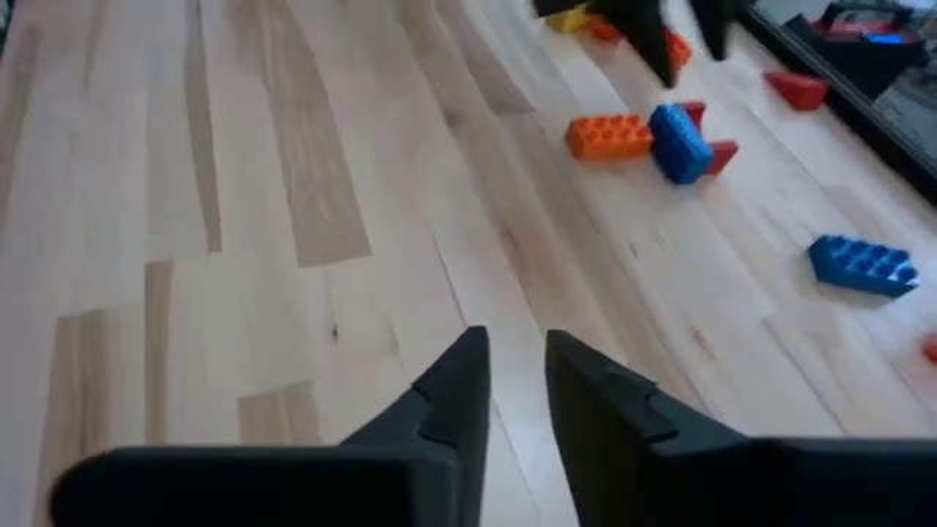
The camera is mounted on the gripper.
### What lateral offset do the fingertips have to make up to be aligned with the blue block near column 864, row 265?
Just about 270 mm right.

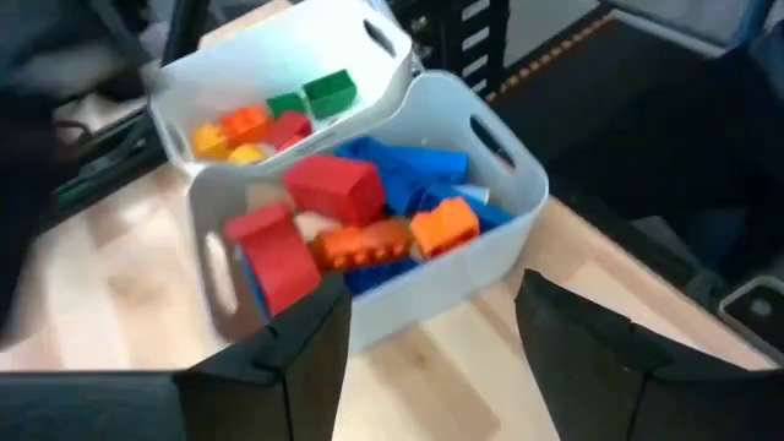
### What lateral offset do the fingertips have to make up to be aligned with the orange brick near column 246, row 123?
Just about 143 mm left.

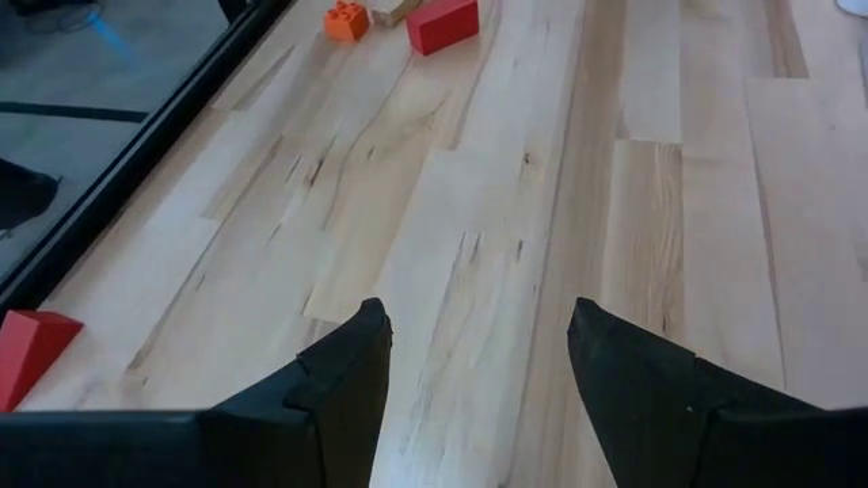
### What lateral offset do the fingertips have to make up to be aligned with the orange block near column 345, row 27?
Just about 101 mm left.

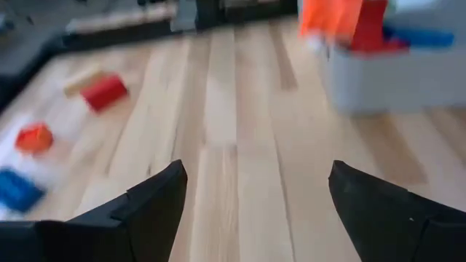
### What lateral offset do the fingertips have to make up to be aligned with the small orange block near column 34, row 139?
Just about 277 mm left.

